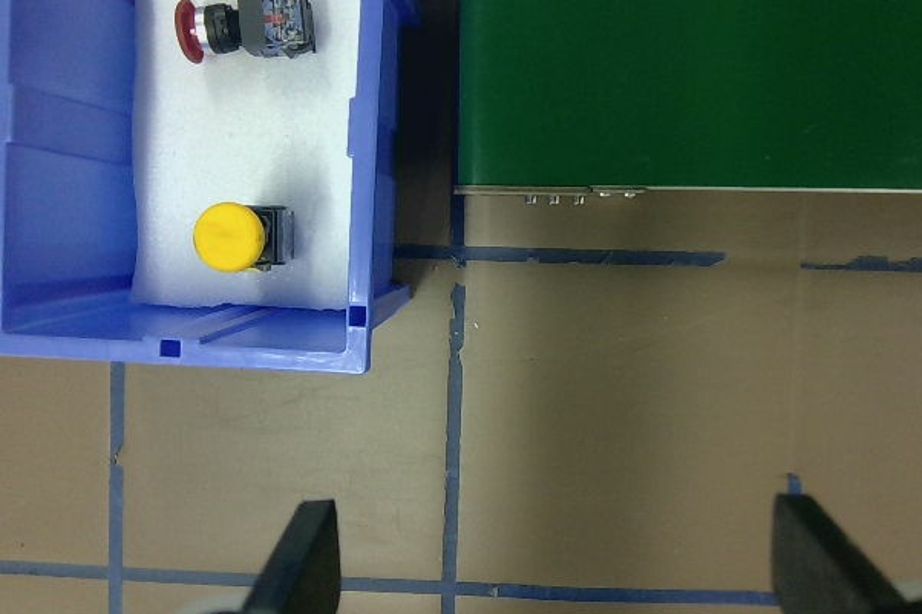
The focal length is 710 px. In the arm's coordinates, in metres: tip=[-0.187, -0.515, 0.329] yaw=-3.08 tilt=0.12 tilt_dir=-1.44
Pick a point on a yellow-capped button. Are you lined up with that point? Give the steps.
Yellow-capped button: pixel (230, 233)
Spot straight below the gripper: (521, 345)
Error right in the image ≈ -0.158 m
Error up in the image ≈ 0.077 m
Image right, in the arm's axes = (cos(yaw), sin(yaw)) = (cos(-3.08), sin(-3.08)) = (-0.998, -0.062)
Image up, in the arm's axes = (-sin(yaw), cos(yaw)) = (0.062, -0.998)
Move = error right × image right + error up × image up = -0.158 × (-0.998, -0.062) + 0.077 × (0.062, -0.998) = (0.162, -0.067) m
New position = tip + move = (-0.187, -0.515) + (0.162, -0.067) = (-0.025, -0.582) m
Distance to move = √(0.162² + (-0.067)²) = 0.175 m
Lined up (within 0.02 m)? 0.175 ≥ 0.02, so no
